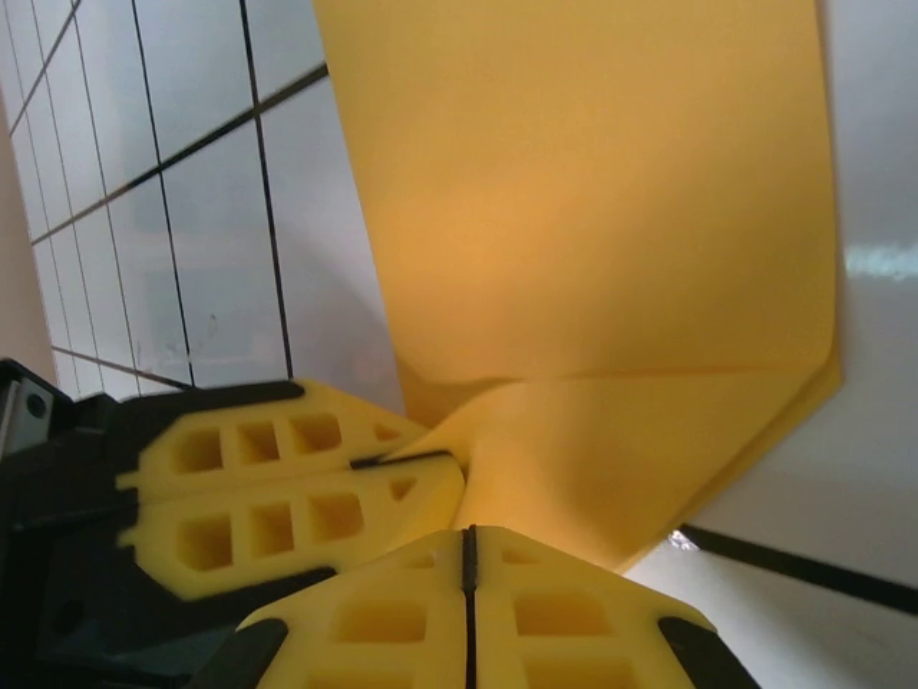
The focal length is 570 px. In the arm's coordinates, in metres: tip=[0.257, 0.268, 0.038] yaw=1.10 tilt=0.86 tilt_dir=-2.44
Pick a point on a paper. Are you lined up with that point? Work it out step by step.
Paper: at (603, 216)
Spot straight below the gripper: (562, 512)
Offset right in the picture ≈ 0.008 m
Offset up in the picture ≈ 0.056 m
Picture right, in the arm's axes = (cos(yaw), sin(yaw)) = (cos(1.10), sin(1.10)) = (0.454, 0.891)
Picture up, in the arm's axes = (-sin(yaw), cos(yaw)) = (-0.891, 0.454)
Move = offset right × picture right + offset up × picture up = 0.008 × (0.454, 0.891) + 0.056 × (-0.891, 0.454) = (-0.046, 0.033) m
New position = tip + move = (0.257, 0.268) + (-0.046, 0.033) = (0.211, 0.301) m
Distance to move = √((-0.046)² + 0.033²) = 0.057 m
Lined up (within 0.02 m)? 0.057 ≥ 0.02, so no
